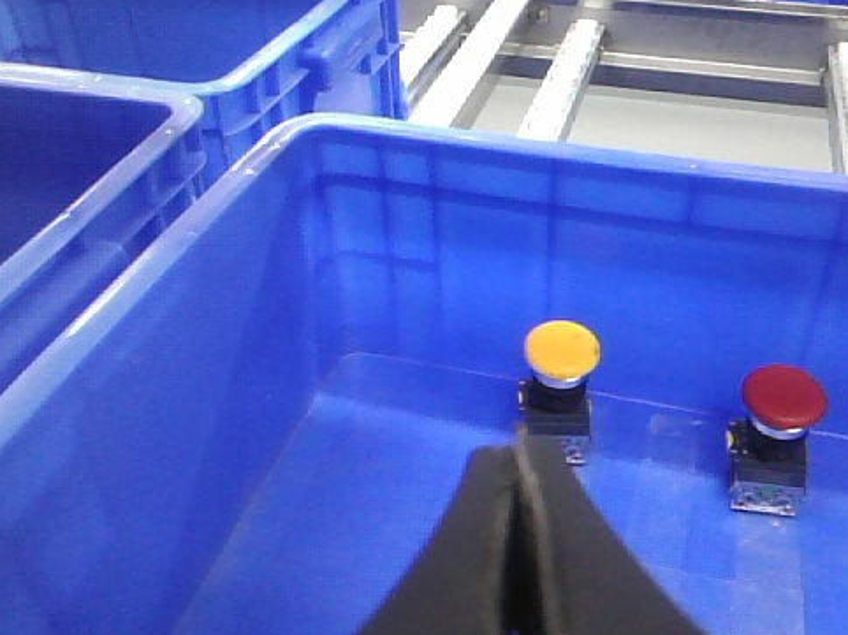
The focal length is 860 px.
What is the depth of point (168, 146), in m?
0.415
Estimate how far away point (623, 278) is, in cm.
43.8
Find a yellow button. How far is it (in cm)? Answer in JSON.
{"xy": [562, 347], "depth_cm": 41.5}
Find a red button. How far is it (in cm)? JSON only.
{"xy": [783, 396], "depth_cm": 39.2}
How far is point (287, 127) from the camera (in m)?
0.424
